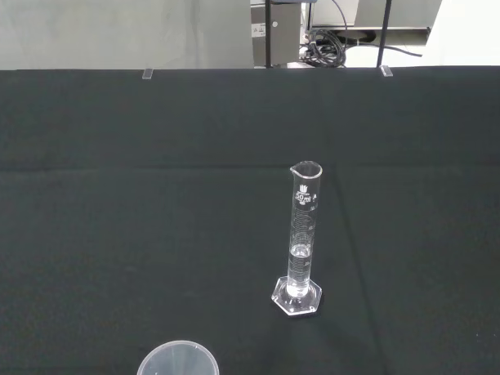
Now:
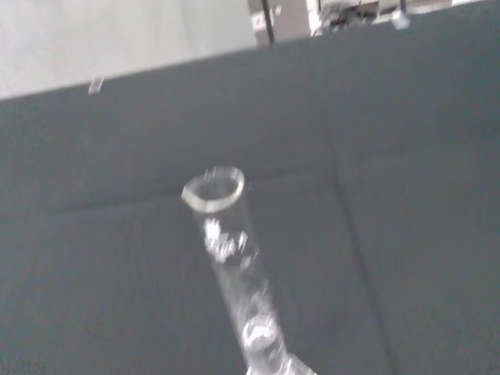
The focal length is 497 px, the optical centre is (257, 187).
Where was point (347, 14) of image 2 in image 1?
[331, 36]
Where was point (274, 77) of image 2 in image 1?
[291, 95]
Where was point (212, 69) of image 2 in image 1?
[244, 80]
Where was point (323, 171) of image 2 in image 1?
[326, 171]
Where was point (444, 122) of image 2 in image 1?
[409, 151]
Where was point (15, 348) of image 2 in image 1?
[118, 252]
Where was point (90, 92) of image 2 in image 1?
[143, 79]
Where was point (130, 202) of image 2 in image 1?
[188, 169]
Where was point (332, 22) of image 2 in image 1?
[318, 41]
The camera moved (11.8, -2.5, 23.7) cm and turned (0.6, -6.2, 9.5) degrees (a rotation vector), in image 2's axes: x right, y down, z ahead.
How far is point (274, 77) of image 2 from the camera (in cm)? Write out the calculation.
Same point in image 1: (291, 95)
Lens distortion: small
With the camera's turn undone = (291, 95) rotated by (-0.6, 6.2, -9.5) degrees = (330, 90)
Shift in x = 330 - 274 = 56 px
Pixels from centre = 330 - 257 = 73 px
Depth = (focal length * move right - pixels from centre * move ahead) / shift = (497 * 11.8 - 73 * 23.7) / 56 = (5864.6 - 1730.1) / 56 = 4134.5 / 56 = 73.8 cm
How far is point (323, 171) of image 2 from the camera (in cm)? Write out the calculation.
Same point in image 1: (326, 171)
Lens distortion: small
With the camera's turn undone = (326, 171) rotated by (-0.6, 6.2, -9.5) degrees = (378, 160)
Shift in x = 378 - 323 = 55 px
Pixels from centre = 378 - 257 = 121 px
Depth = (focal length * move right - pixels from centre * move ahead) / shift = (497 * 11.8 - 121 * 23.7) / 55 = (5864.6 - 2867.7) / 55 = 2996.9 / 55 = 54.5 cm
